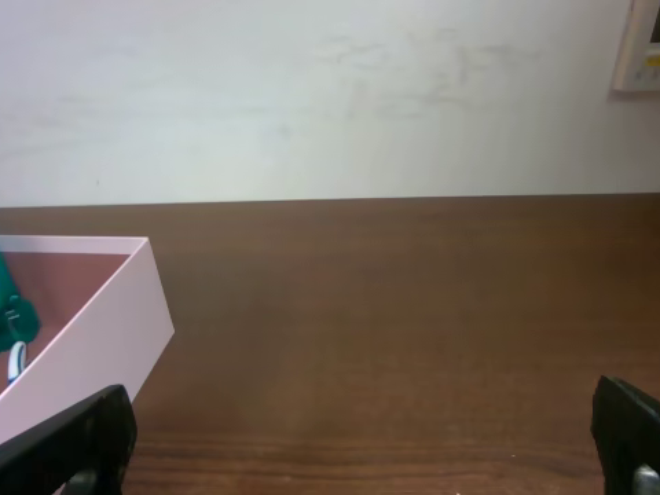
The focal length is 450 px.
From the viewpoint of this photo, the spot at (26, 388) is 226 mm away.
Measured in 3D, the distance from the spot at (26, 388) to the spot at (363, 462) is 187 mm.
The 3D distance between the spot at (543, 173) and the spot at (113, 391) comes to 628 mm.
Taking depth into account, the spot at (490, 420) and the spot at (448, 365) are 55 mm apart.
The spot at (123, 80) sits 561 mm from the camera.
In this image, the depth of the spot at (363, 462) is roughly 271 mm.
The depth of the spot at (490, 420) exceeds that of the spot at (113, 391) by 203 mm.
